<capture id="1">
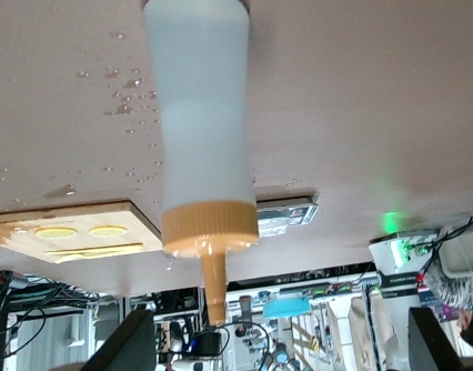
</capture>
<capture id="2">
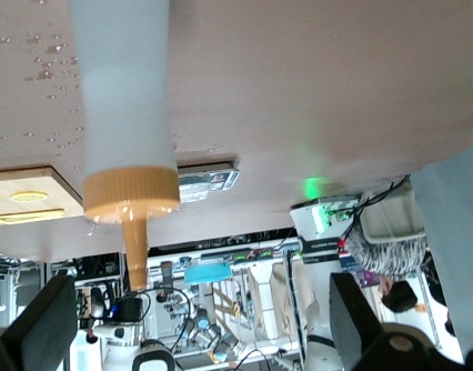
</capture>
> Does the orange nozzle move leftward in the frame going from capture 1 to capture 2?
Yes.
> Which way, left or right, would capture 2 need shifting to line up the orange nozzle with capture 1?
Right.
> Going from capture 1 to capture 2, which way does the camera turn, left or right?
Right.
